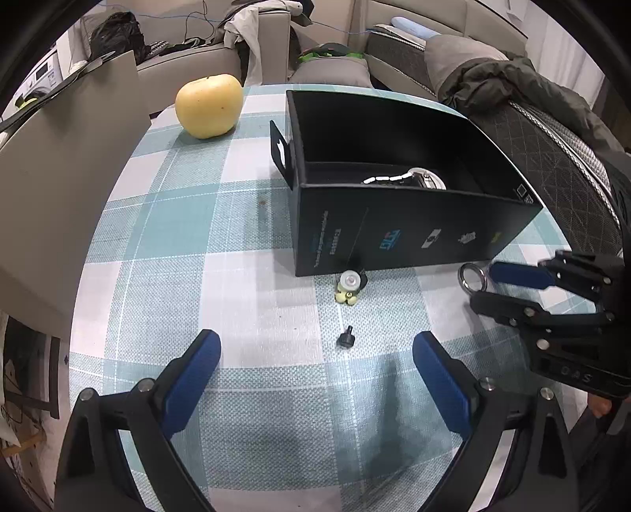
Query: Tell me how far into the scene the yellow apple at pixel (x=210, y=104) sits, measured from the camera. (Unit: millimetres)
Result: That's 174 millimetres.
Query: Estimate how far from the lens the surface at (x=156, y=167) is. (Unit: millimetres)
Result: Roughly 193 millimetres from the viewpoint.
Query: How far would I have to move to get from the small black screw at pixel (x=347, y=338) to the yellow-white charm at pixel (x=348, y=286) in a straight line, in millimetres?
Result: 29 millimetres
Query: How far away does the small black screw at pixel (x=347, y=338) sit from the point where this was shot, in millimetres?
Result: Its depth is about 125 millimetres.
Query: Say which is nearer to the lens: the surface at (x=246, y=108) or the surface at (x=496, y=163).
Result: Should be the surface at (x=496, y=163).
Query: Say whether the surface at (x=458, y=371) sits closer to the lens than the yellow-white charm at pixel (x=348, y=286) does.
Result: yes
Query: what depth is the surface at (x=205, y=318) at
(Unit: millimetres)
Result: The depth is 129 millimetres.
